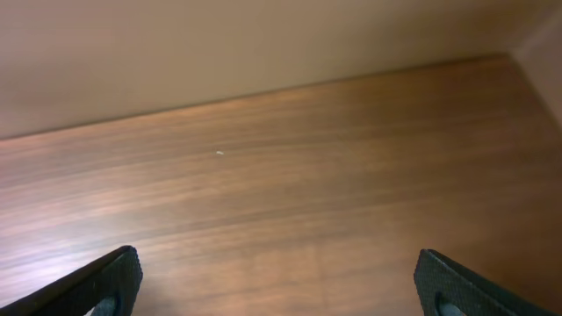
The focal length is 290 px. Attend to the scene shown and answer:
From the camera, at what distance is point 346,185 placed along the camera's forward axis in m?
0.47

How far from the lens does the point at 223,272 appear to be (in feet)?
1.39

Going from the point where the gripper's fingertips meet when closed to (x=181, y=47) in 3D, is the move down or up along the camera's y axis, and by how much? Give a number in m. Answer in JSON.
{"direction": "up", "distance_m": 0.192}

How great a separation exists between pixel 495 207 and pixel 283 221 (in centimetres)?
34.5

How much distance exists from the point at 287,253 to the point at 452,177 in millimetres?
305

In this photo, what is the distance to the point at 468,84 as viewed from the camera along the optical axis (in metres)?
0.56

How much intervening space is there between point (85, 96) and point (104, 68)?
8.0cm

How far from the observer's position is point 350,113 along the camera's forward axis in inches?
20.87

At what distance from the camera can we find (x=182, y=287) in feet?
1.36

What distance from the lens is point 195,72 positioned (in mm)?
459

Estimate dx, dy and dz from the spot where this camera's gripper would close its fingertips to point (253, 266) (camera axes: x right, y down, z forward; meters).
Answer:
(-0.037, 0.129, 0.331)

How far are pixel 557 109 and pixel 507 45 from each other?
152mm

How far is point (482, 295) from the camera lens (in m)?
0.07

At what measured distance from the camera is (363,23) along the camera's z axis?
43.3 centimetres

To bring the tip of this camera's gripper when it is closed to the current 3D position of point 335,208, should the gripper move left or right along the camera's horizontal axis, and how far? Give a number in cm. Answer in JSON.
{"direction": "right", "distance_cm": 9.3}

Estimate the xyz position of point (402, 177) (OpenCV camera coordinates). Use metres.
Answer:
(0.210, 0.035, 0.479)

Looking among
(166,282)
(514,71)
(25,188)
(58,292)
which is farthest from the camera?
(514,71)

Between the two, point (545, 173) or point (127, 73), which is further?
point (545, 173)

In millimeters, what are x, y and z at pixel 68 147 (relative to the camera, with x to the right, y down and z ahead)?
(-377, -18, 507)

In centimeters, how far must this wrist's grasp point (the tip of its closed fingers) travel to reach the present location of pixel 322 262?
36.0

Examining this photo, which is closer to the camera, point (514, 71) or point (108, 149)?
point (108, 149)

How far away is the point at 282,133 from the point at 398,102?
231 mm

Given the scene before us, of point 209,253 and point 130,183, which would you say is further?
point 130,183

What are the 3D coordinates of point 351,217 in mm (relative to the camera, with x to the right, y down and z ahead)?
(117, 96, 453)

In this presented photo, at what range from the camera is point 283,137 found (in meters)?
0.51

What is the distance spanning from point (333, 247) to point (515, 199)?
12.30 inches

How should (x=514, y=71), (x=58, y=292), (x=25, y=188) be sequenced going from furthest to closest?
(x=514, y=71), (x=25, y=188), (x=58, y=292)
